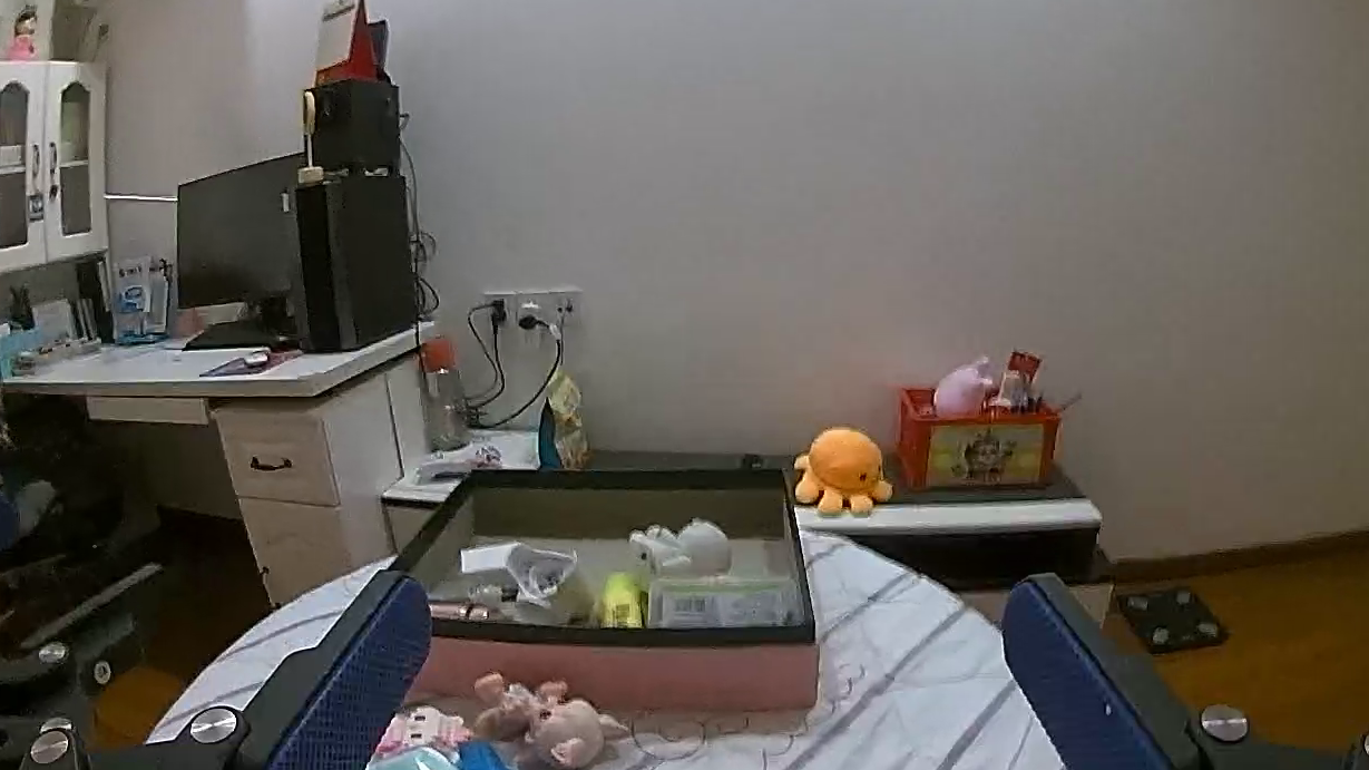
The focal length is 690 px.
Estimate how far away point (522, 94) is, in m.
1.453
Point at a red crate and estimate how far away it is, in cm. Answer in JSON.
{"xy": [977, 441], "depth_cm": 133.4}
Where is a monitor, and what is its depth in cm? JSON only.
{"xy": [242, 235], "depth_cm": 144.0}
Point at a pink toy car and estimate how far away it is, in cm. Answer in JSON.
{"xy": [420, 731], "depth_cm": 31.0}
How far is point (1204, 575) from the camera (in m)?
1.552
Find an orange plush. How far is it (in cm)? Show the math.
Pixel: (843, 469)
Edges: (842, 427), (842, 516)
Span in the image = 516 - 427 = 89 px
True span: about 17.2 cm
Depth = focal length * true span / span in the image = 690 * 17.2 / 89 = 133.3 cm
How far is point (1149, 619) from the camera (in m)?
1.397
